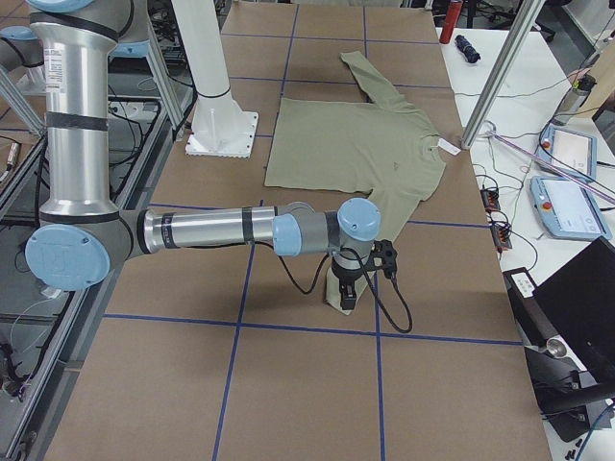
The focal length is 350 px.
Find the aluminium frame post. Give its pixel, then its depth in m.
(527, 15), 1.020 m
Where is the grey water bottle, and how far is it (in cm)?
(576, 97), 156.9 cm
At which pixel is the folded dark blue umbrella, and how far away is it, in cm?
(463, 45), 204.0 cm
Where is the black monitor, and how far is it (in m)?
(578, 299), 0.864 m
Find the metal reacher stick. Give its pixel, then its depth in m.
(548, 163), 1.503 m
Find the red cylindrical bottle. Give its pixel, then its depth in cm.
(453, 14), 197.8 cm
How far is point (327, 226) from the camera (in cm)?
62.6
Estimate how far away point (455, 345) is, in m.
0.988
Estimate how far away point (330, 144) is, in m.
1.450
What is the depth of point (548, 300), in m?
0.974
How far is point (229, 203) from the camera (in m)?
1.272
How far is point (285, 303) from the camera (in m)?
1.056
